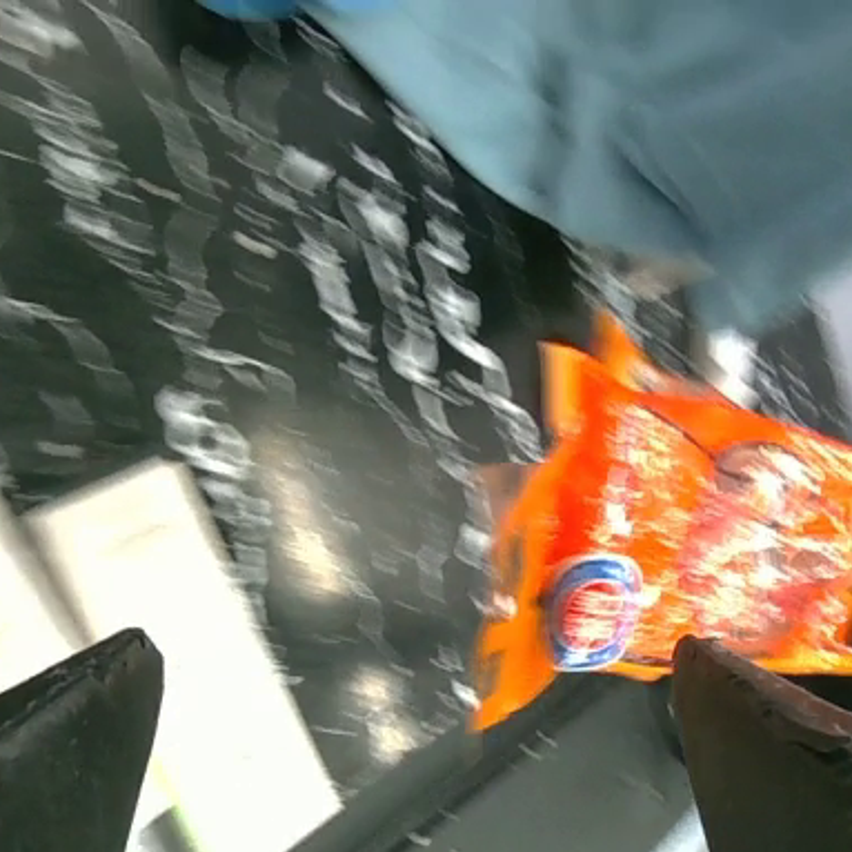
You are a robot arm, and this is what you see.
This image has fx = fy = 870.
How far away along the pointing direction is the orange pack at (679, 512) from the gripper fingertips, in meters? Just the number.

0.035

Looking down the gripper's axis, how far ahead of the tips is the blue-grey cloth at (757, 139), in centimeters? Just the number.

35.1

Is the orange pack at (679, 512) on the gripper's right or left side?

right

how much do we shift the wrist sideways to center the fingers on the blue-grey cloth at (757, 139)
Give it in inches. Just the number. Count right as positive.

6.4

